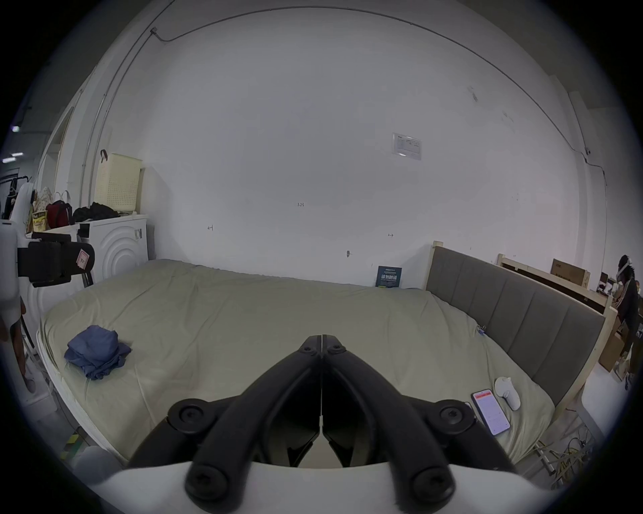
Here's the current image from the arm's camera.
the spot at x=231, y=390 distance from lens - 33.9 centimeters
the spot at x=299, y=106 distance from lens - 102.4 centimeters
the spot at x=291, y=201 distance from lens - 116.6 centimeters
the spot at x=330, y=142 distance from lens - 108.4 centimeters
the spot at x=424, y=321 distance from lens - 72.7 centimeters
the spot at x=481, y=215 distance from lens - 115.5 centimeters
